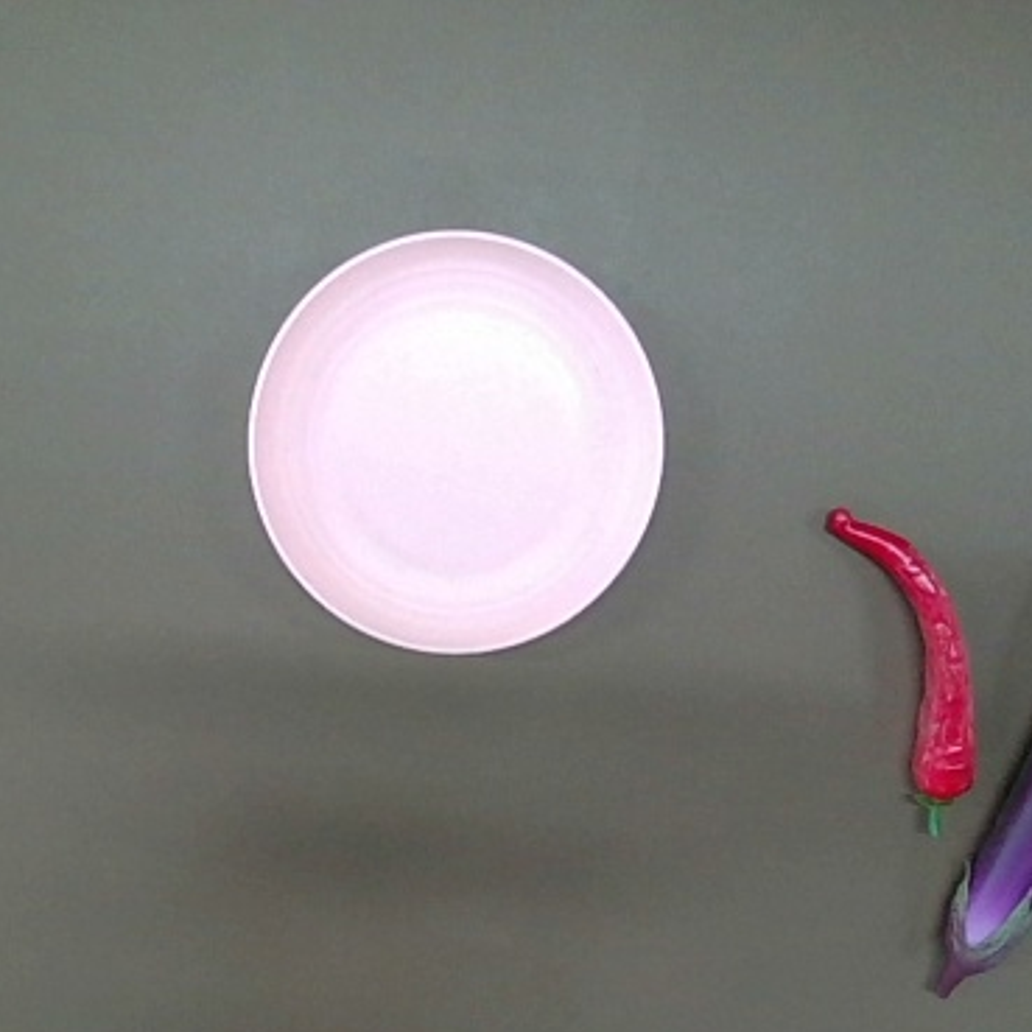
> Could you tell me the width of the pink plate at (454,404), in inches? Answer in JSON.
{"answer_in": 7.7}
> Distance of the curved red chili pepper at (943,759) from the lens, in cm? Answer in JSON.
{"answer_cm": 54.5}
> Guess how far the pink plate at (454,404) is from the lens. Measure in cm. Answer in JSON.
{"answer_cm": 52.8}
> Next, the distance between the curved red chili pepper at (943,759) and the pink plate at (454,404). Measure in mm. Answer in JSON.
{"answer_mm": 303}
